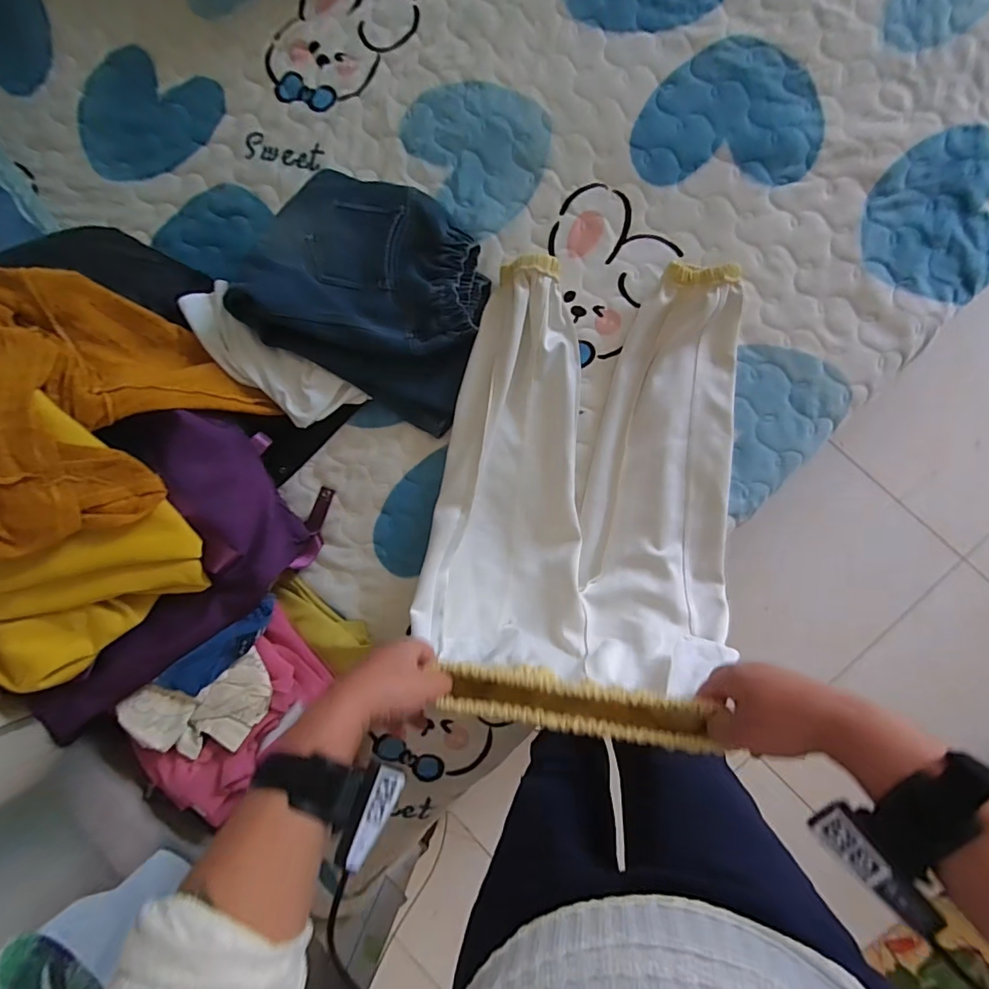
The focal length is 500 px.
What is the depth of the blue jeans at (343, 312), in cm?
72.0
